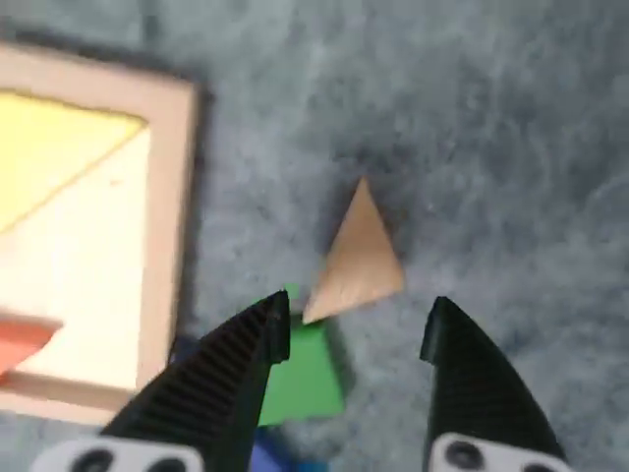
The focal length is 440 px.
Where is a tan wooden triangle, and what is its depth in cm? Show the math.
Pixel: (358, 261)
Edges: (331, 248), (403, 280)
Apparent size = √((403 − 331)² + (280 − 248)²) = 79 px
Real size ≈ 2.3 cm
Depth = focal length × real size ÷ apparent size = 440 × 2.3 ÷ 79 = 12.8 cm
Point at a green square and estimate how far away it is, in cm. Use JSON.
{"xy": [308, 372], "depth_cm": 14.8}
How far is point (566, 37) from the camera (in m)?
0.110
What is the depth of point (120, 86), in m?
0.110
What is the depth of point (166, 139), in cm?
11.5
